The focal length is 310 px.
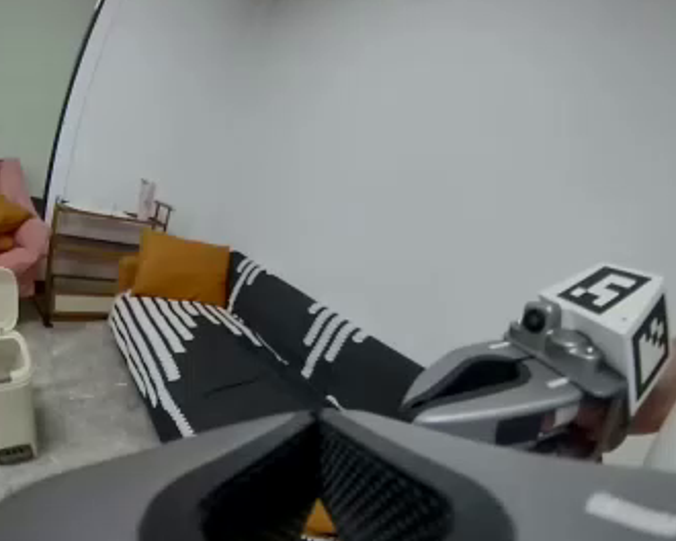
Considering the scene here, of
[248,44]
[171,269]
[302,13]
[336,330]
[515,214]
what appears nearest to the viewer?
[515,214]

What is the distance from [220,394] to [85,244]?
1413 mm

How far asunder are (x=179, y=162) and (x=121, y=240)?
0.695 m

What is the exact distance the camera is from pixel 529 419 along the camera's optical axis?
16.4cm

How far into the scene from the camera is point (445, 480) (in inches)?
2.57

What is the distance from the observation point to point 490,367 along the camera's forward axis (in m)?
0.217

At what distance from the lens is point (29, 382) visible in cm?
66.0

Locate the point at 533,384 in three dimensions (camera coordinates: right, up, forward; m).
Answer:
(0.128, -0.073, 0.181)

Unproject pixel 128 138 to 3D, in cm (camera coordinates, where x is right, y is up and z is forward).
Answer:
(-135.9, 87.5, 165.2)

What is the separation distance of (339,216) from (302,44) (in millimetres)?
1208

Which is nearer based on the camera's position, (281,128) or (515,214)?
(515,214)

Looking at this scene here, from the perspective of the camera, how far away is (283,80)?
1752 mm

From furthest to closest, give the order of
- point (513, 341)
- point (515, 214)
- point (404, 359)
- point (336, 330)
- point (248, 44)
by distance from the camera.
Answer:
point (248, 44), point (336, 330), point (404, 359), point (515, 214), point (513, 341)

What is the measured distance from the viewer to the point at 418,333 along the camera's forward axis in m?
1.191

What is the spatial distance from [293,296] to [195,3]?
7.086ft

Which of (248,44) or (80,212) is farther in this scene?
(248,44)

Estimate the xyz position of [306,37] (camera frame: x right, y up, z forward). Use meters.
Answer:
(-0.167, 1.467, 1.659)

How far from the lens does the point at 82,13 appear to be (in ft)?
4.094

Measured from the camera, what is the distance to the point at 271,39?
73.08 inches

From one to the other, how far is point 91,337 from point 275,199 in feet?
4.495

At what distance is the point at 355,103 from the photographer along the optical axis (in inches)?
56.47

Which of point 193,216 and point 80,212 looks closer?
point 80,212

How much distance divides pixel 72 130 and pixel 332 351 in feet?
6.610
